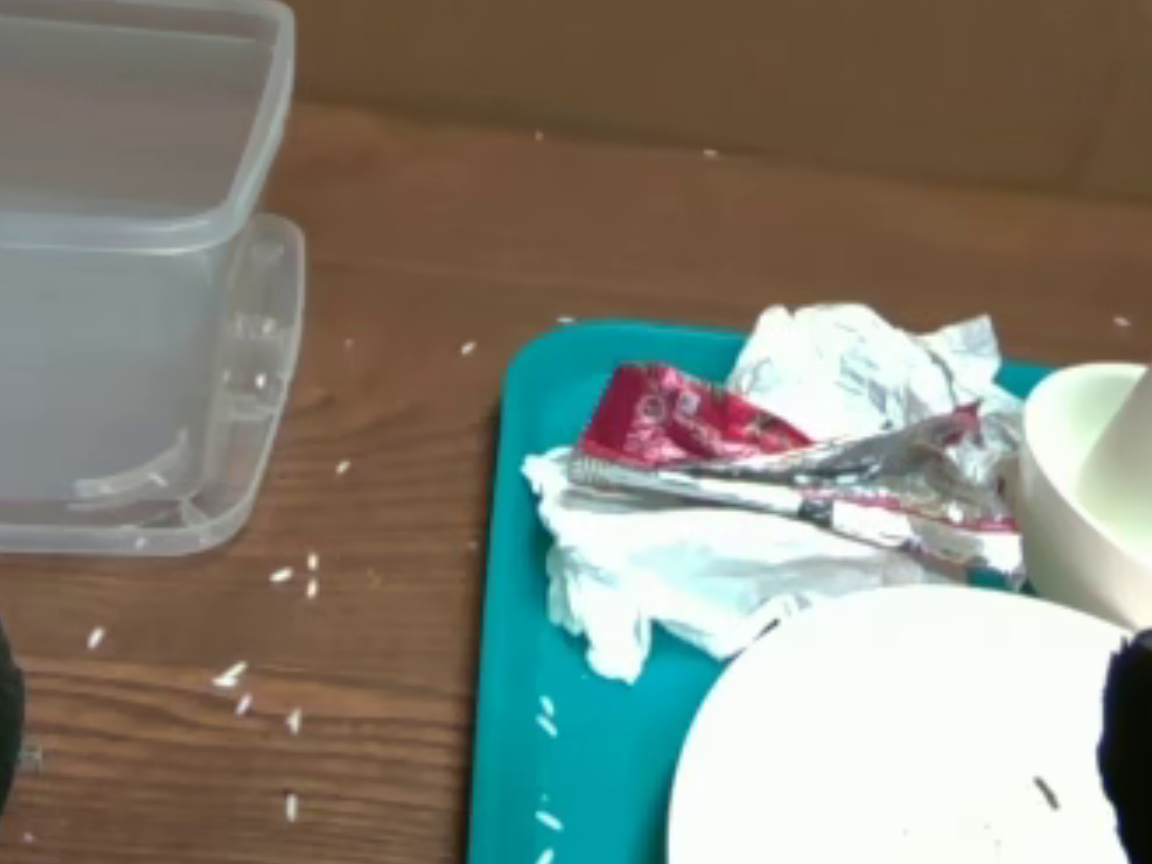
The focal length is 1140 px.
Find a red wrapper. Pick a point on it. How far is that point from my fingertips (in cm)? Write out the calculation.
Where the fingertips would meet: at (556, 674), depth ≈ 9.5 cm
Red wrapper: at (670, 421), depth ≈ 33.0 cm
Ahead = object depth − fingertip depth = 33.0 − 9.5 = 23.5 cm
Right of the fingertips ≈ 3.0 cm
Down from the fingertips ≈ 0.9 cm
Total distance = √(ahead² + right² + down²) = √(23.5² + 3.0² + 0.9²) = 23.7 cm
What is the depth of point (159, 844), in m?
0.250
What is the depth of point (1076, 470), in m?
0.343
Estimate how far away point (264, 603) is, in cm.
31.4
